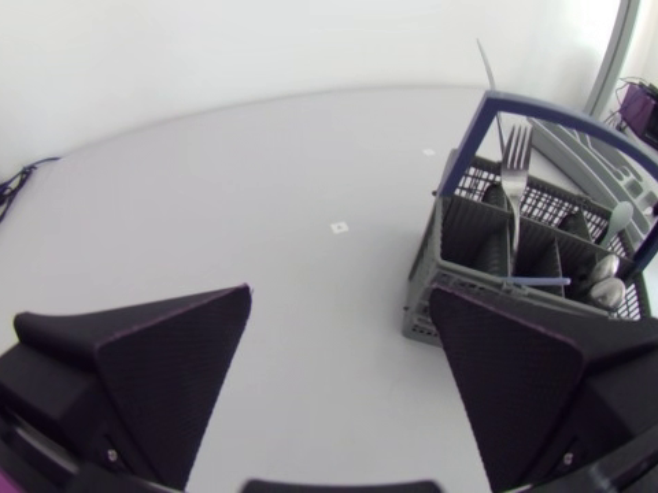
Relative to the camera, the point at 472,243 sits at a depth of 0.27 m.
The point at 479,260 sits 0.27 m from the camera.
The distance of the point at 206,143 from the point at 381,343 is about 0.41 m.
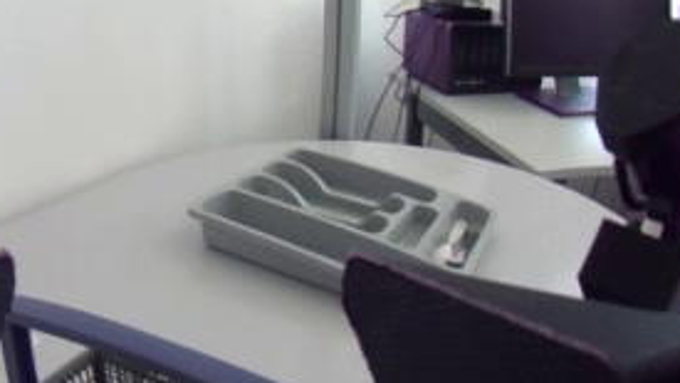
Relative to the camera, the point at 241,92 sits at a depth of 1.22 m.
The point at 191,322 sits 0.59 m from the camera.
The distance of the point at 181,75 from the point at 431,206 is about 0.55 m.
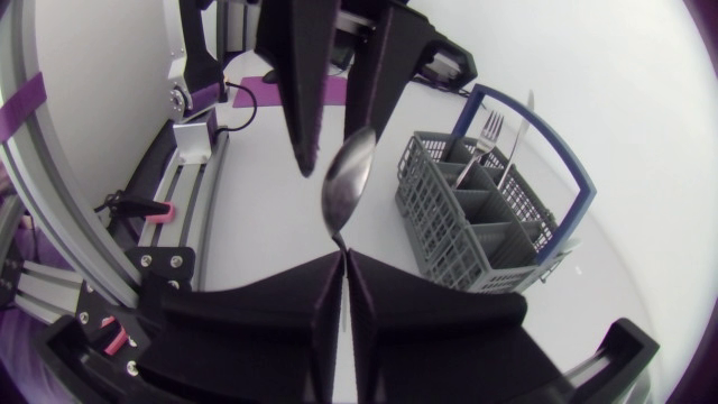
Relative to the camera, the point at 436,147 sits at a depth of 0.36 m.
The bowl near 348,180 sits 0.08 m from the camera.
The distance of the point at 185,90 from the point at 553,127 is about 0.93 m.
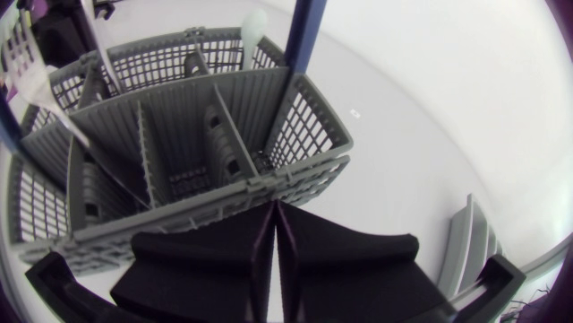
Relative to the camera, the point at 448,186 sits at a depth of 0.31 m.
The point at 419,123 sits 0.40 m from the camera.
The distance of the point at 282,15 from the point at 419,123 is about 0.52 m.
